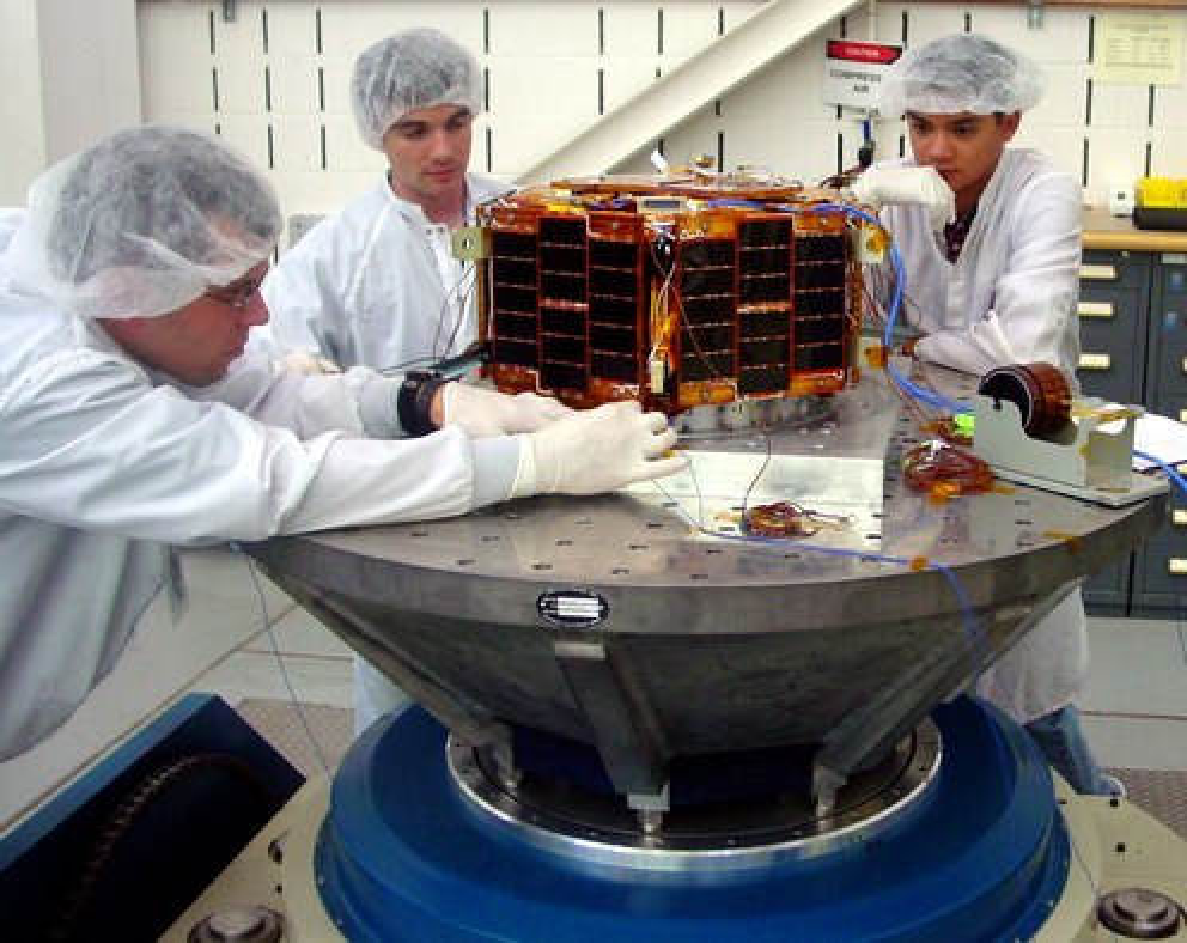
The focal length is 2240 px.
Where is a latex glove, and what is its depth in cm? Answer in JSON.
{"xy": [597, 451], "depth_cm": 275.8}
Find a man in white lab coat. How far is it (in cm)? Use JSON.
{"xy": [991, 300], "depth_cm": 374.4}
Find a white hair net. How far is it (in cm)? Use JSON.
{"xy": [960, 80], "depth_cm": 379.6}
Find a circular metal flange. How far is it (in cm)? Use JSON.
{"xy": [699, 824], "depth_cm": 285.6}
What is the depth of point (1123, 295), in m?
5.300
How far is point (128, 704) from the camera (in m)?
4.947
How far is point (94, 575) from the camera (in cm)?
298.6
